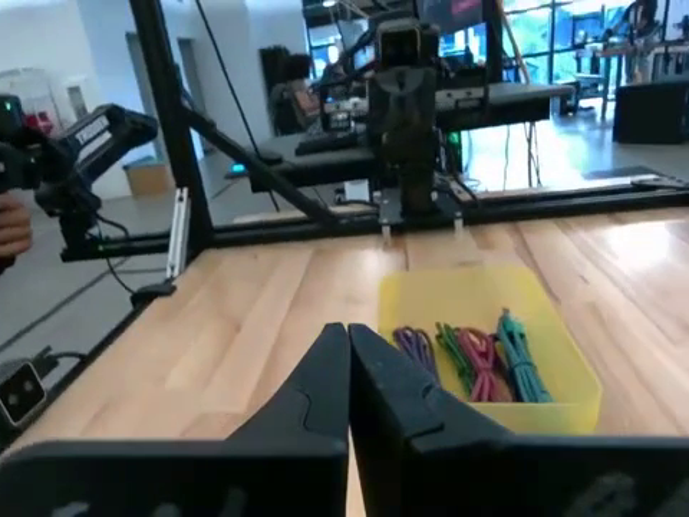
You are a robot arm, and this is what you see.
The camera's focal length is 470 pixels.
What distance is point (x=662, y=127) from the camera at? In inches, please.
Around 171.5 inches.
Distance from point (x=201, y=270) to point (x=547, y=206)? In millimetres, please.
Around 522 millimetres.
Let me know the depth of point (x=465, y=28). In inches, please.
Around 42.9 inches.
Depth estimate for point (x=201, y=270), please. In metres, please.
Around 0.684 metres.
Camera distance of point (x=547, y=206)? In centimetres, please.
Around 71.3 centimetres.
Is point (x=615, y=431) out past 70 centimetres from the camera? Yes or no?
No.
